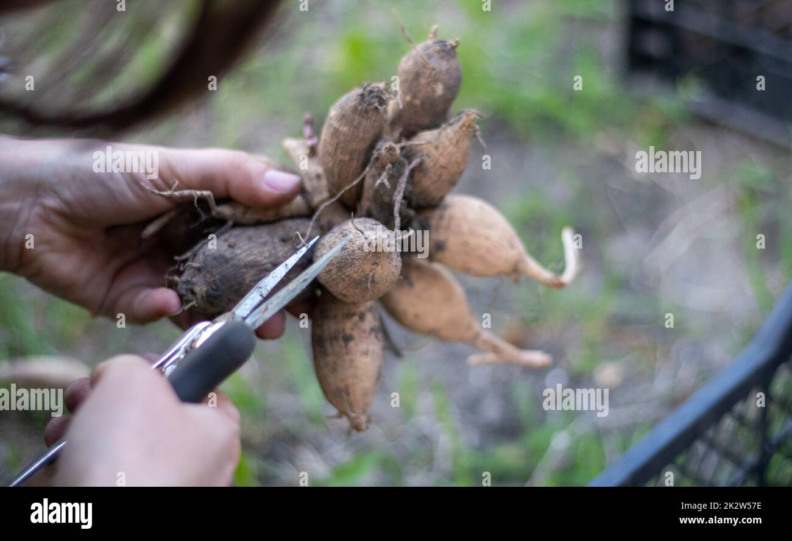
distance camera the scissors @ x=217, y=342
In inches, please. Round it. Roughly 16 in
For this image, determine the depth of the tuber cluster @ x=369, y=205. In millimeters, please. Roughly 476 mm
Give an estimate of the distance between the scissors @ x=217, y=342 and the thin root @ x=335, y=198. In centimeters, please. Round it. Roughly 10 cm
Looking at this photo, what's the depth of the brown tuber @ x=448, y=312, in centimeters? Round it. Roughly 52 cm
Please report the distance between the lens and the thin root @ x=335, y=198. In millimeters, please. Roughly 478 mm
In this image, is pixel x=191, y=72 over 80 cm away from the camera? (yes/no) No
